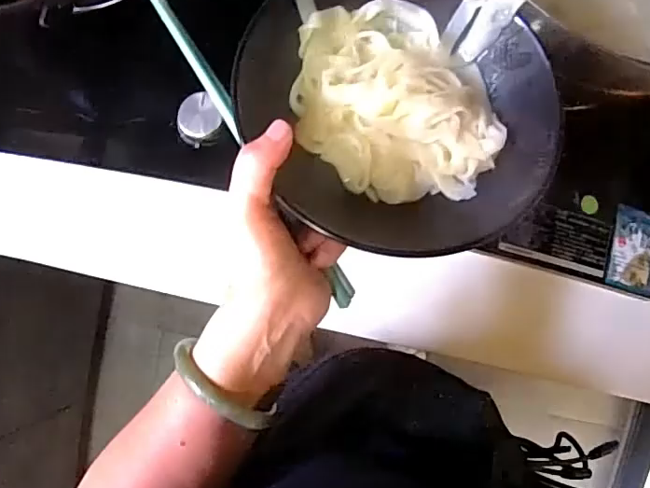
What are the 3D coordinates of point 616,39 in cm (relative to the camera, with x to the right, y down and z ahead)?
(24.7, -18.5, 43.0)

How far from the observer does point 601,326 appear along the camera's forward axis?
0.504 meters

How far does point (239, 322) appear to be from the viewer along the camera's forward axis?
29.9 centimetres

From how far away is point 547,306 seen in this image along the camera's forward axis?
505 mm

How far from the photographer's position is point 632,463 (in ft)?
3.956

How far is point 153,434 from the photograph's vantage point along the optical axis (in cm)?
30.3

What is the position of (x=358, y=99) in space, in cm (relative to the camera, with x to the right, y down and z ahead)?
(1.9, -8.6, 33.5)

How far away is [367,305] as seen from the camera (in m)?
0.526

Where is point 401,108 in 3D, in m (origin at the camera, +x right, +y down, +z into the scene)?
(0.044, -0.080, 0.331)

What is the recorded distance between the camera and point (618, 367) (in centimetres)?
50.0

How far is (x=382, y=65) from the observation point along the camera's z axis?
0.338m

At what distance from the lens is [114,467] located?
0.304 metres
